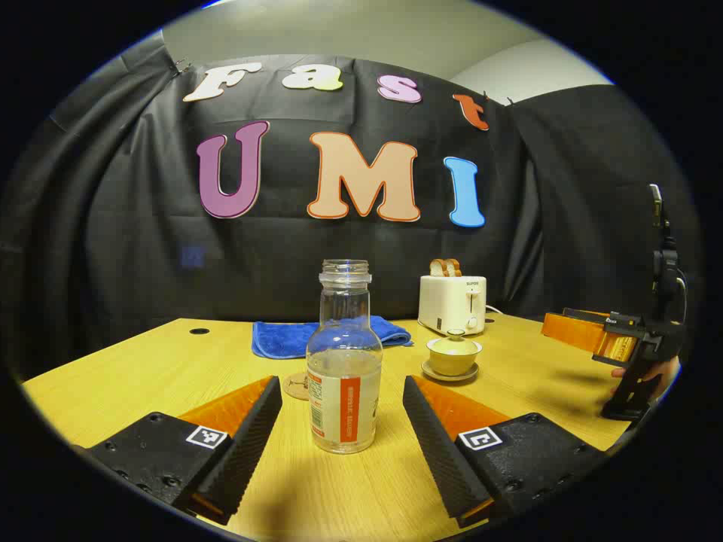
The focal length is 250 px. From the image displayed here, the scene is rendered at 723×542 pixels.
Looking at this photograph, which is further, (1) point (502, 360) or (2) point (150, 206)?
(2) point (150, 206)

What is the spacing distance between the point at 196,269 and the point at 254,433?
682mm

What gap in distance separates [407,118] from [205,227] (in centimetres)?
80.8

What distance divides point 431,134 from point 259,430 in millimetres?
974

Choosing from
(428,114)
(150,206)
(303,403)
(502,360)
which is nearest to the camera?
(303,403)

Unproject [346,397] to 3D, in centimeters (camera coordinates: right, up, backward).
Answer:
(-1.1, -11.3, -16.5)

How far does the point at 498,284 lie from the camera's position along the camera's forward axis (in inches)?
31.20

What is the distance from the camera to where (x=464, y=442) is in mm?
63

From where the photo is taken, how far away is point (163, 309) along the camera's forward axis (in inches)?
22.35

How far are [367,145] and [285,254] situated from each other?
0.465 meters

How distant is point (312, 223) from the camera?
25.73 inches

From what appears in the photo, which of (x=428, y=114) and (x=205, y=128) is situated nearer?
(x=205, y=128)

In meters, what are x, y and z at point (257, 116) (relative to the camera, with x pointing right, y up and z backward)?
(-0.339, 0.597, -0.599)

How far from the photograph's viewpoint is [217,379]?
11.59 inches

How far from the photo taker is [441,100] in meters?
0.744

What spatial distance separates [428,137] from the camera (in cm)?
72.9

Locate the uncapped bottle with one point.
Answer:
(343,360)

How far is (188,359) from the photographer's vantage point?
343 millimetres
